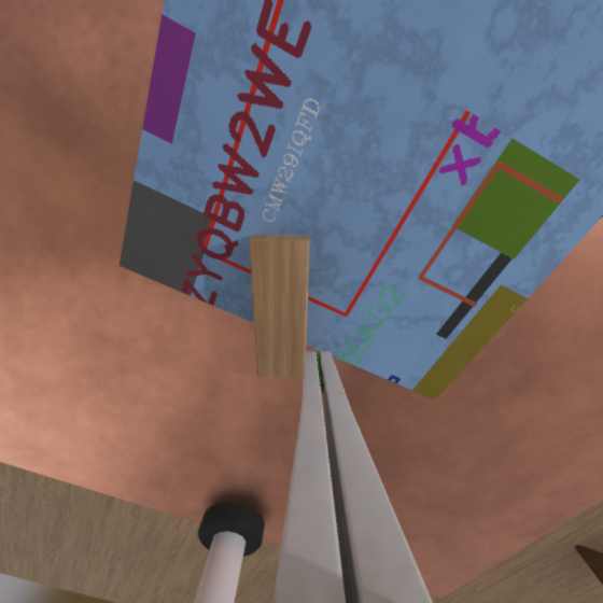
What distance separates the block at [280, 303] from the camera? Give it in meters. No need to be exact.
about 0.19 m
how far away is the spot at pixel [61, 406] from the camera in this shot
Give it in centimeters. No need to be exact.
about 28 cm
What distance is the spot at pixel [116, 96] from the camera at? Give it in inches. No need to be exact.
about 7 in
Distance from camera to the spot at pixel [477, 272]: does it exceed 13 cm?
yes
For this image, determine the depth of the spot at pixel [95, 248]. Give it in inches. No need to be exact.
about 8 in
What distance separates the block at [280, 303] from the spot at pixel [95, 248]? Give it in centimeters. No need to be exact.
about 17 cm
